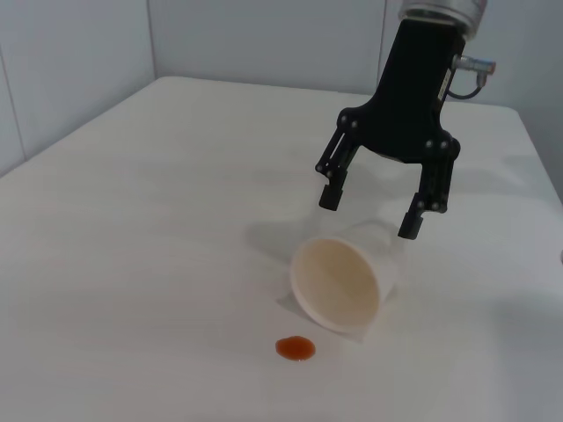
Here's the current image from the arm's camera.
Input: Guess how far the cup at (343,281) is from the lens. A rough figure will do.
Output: Around 411 mm
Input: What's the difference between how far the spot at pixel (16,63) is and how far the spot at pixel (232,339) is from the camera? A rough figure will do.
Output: Around 219 mm
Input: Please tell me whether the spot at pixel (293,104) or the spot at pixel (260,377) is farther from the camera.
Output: The spot at pixel (293,104)
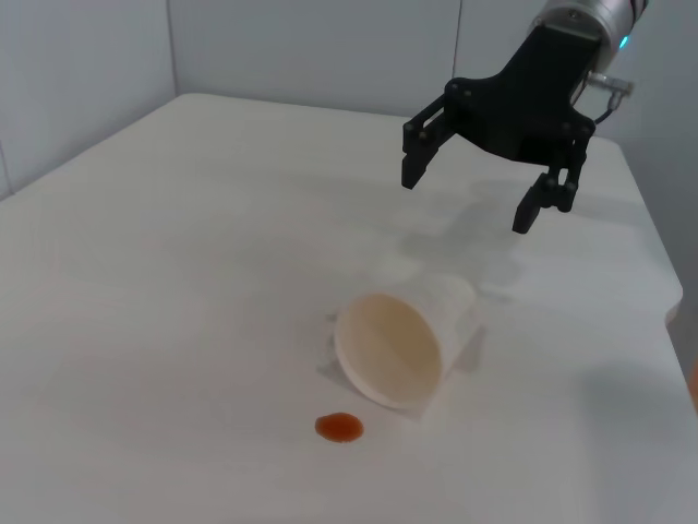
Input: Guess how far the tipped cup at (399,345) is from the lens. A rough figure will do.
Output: Around 427 mm
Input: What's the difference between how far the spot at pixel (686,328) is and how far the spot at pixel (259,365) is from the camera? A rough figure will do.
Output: Around 527 mm
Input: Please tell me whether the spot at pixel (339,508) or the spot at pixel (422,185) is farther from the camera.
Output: The spot at pixel (422,185)
